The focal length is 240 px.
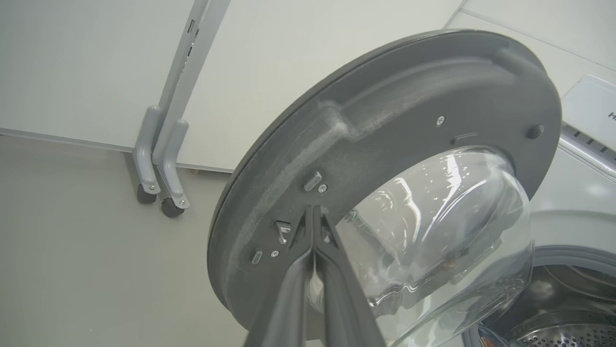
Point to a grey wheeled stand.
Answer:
[160, 182]

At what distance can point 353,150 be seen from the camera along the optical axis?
13.5cm
